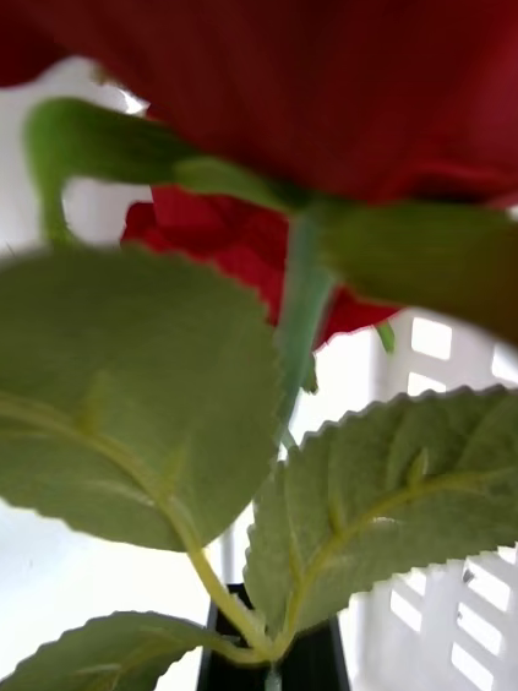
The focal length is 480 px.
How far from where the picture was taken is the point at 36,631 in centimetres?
17.7

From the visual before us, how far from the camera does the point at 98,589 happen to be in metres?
0.184

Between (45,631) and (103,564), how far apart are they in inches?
1.29

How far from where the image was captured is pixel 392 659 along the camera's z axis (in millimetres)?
257

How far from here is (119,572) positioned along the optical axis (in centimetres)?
18.6

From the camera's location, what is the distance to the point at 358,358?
23.1cm

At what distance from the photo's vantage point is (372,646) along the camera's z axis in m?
0.270

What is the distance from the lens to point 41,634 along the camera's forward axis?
0.584 feet

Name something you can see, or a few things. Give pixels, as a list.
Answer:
- red rose [344,75]

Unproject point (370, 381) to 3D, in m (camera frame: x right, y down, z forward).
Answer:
(0.056, 0.018, 0.241)

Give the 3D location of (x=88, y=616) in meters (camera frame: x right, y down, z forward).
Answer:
(-0.067, 0.107, 0.186)

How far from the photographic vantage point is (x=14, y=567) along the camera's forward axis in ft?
0.556
